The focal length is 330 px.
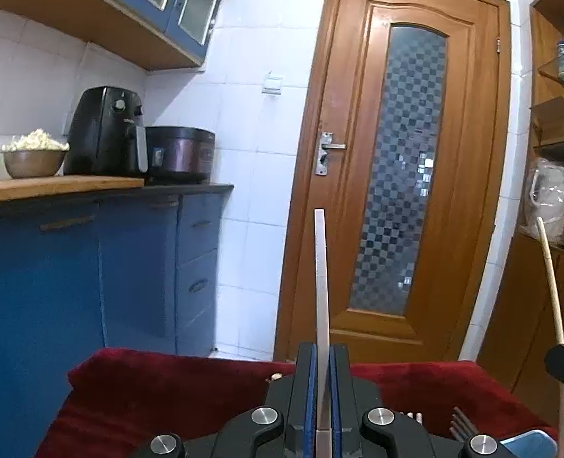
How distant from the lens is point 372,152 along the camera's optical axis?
1269 millimetres

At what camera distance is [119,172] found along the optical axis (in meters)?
0.902

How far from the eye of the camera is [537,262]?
850 millimetres

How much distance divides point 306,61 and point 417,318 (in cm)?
121.1

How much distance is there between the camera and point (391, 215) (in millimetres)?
1288

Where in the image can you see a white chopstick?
(321, 275)

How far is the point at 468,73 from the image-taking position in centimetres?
113.3

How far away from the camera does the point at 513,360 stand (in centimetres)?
85.5

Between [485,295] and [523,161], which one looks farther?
[485,295]

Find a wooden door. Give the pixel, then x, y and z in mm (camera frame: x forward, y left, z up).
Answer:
(402, 169), at (1257, -484, 250)

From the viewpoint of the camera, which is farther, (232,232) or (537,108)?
(232,232)

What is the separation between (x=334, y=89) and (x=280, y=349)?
1171mm

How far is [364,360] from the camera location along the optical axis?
1.356 meters

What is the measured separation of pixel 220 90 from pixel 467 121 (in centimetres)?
106.1

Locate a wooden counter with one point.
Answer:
[42, 185]

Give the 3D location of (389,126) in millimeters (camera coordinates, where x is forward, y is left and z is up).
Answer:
(1244, -423, 426)

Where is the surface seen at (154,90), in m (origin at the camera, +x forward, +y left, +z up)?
(1.396, 0.626, 0.670)

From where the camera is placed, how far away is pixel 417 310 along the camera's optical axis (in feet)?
4.261

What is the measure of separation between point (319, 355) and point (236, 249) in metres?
1.330
